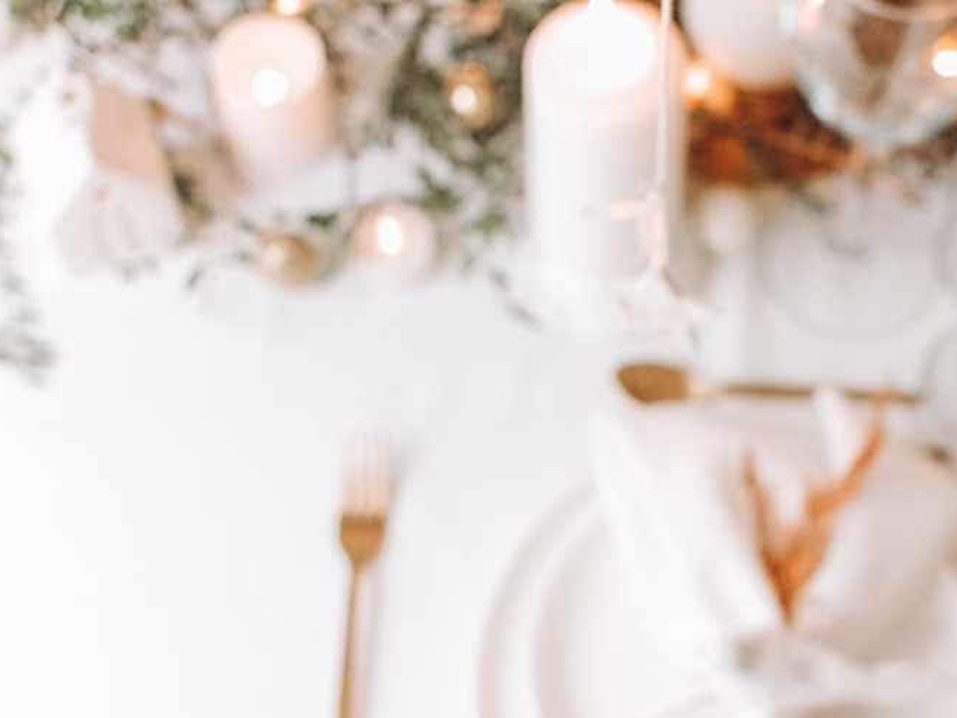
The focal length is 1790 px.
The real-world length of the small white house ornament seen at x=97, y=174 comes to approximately 0.093 m.
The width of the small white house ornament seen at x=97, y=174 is 0.066 m.
